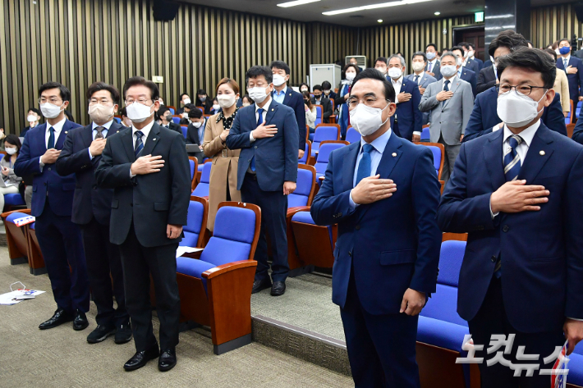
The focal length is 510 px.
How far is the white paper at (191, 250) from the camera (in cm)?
330.9
